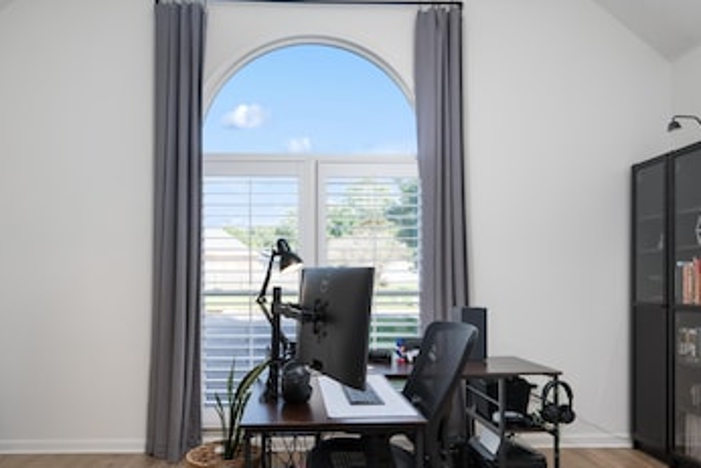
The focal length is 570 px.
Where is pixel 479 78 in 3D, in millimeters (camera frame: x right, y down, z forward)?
(893, -1084, 4155)

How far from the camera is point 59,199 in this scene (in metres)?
3.82

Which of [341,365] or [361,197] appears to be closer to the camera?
[341,365]

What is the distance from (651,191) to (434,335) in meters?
2.35

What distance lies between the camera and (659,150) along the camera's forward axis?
4225 millimetres

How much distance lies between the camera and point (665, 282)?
12.4 ft

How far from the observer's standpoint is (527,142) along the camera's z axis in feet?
13.6

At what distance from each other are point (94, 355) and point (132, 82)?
1.89 m

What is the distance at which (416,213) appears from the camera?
13.6 feet

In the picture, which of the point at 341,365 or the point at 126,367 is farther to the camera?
the point at 126,367

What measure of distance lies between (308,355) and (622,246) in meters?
2.88

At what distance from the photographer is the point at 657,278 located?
3887 mm

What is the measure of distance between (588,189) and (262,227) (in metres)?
2.32

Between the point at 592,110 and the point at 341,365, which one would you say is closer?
the point at 341,365

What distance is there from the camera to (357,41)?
410cm

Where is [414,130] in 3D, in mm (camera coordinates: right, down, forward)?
(445, -726, 4170)

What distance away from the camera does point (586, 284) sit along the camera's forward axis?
4122mm

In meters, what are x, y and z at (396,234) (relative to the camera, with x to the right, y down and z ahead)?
(0.32, 0.01, 4.11)

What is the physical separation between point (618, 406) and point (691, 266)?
1.15 m

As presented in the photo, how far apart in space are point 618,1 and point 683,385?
8.46ft

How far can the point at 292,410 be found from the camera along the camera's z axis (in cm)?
200
